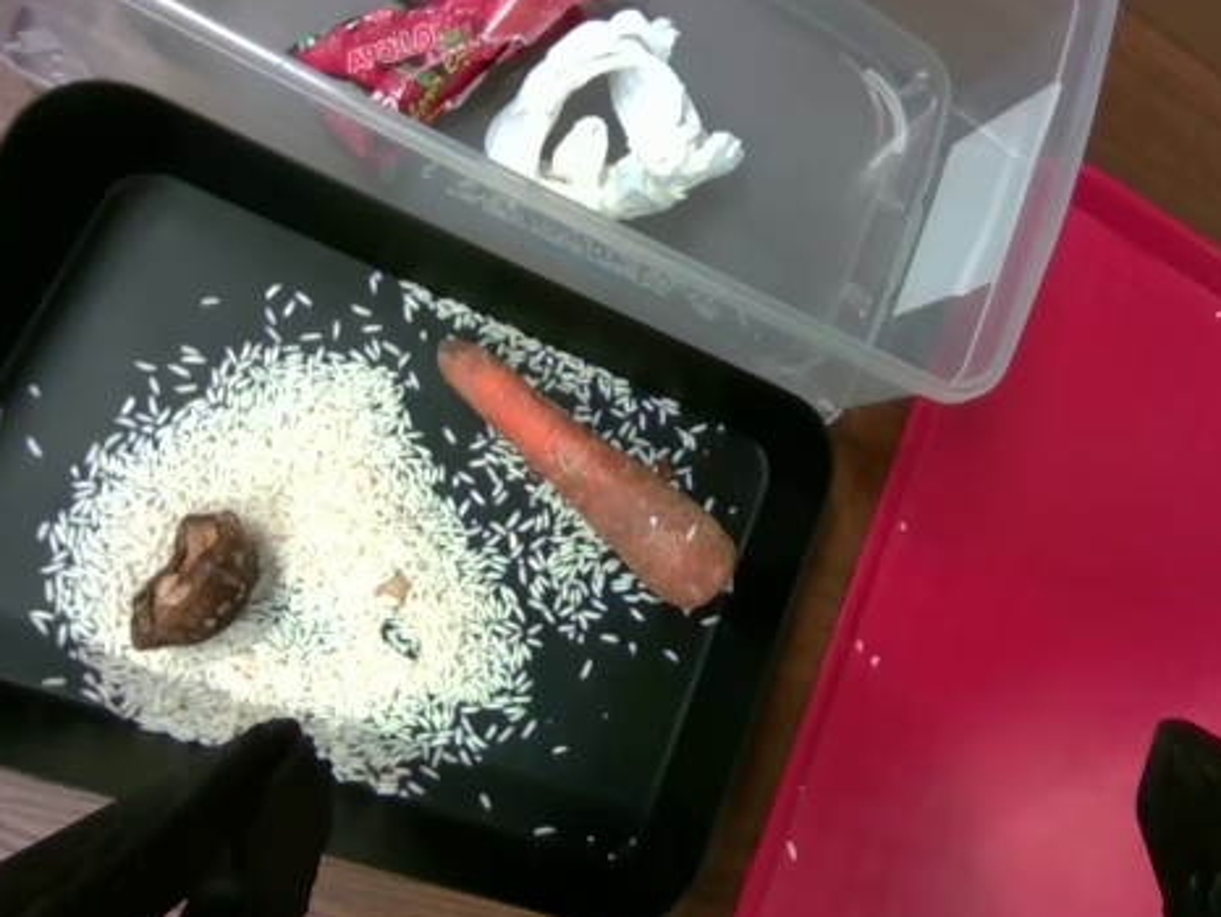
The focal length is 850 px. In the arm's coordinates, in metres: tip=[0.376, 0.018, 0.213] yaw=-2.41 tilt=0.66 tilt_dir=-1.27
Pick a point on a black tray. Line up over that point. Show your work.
Black tray: at (137, 213)
Going straight down, the gripper lands at: (536, 638)
Offset right in the image: about -0.137 m
Offset up in the image: about 0.139 m
Image right, in the arm's axes = (cos(yaw), sin(yaw)) = (cos(-2.41), sin(-2.41)) = (-0.744, -0.668)
Image up, in the arm's axes = (-sin(yaw), cos(yaw)) = (0.668, -0.744)
Move = offset right * image right + offset up * image up = -0.137 * (-0.744, -0.668) + 0.139 * (0.668, -0.744) = (0.195, -0.012) m
Target = tip + move = (0.376, 0.018) + (0.195, -0.012) = (0.571, 0.006) m
Distance to move = sqrt(0.195^2 + (-0.012)^2) = 0.195 m
Lined up already (within 0.02 m)? 0.195 >= 0.02, so no
